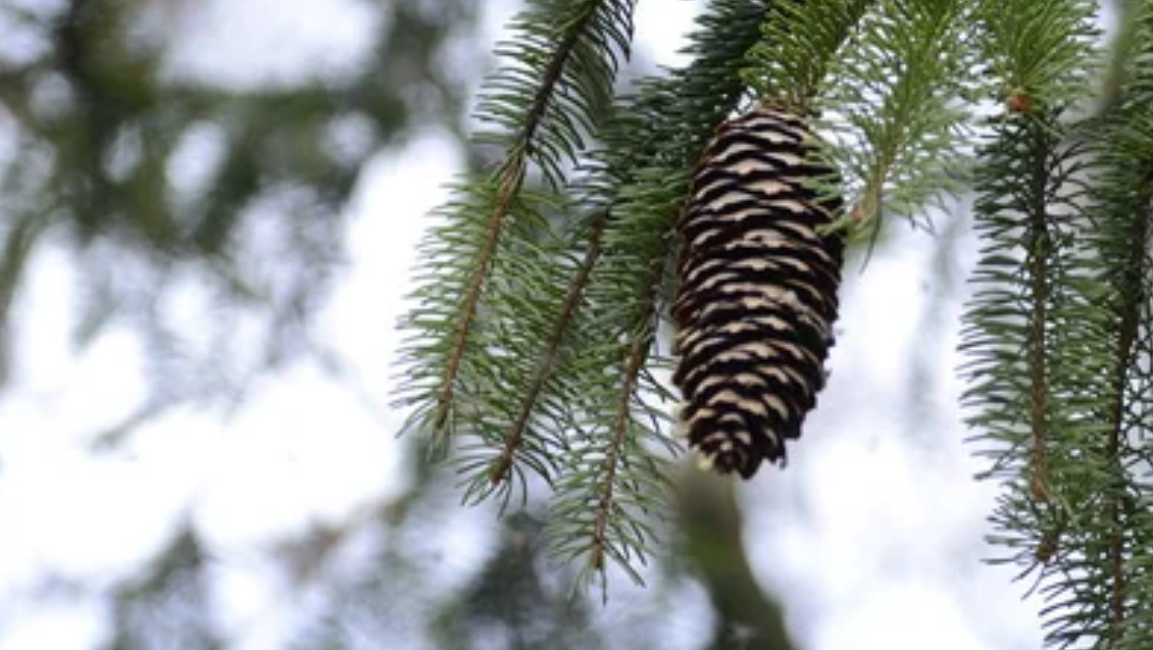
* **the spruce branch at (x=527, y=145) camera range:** 896 mm
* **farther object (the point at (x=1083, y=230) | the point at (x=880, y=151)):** The point at (x=1083, y=230)
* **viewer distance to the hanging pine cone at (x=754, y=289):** 809 mm
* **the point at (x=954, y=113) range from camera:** 759 mm
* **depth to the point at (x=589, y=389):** 860 mm
